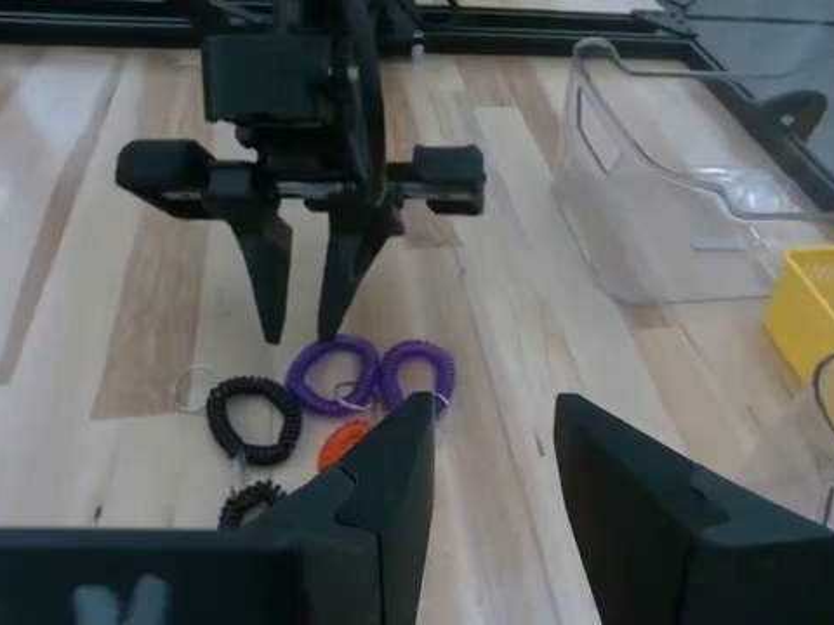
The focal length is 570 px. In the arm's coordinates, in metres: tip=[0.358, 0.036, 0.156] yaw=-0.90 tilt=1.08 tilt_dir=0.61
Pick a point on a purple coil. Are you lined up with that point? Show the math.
Purple coil: pixel (332, 407)
Where the gripper would land, going straight down: (415, 622)
Error right in the image ≈ -0.047 m
Error up in the image ≈ 0.099 m
Image right, in the arm's axes = (cos(yaw), sin(yaw)) = (cos(-0.90), sin(-0.90)) = (0.622, -0.783)
Image up, in the arm's axes = (-sin(yaw), cos(yaw)) = (0.783, 0.622)
Move = error right × image right + error up × image up = -0.047 × (0.622, -0.783) + 0.099 × (0.783, 0.622) = (0.048, 0.098) m
New position = tip + move = (0.358, 0.036) + (0.048, 0.098) = (0.406, 0.134) m
Distance to move = √(0.048² + 0.098²) = 0.109 m
Lined up (within 0.02 m)? 0.109 ≥ 0.02, so no
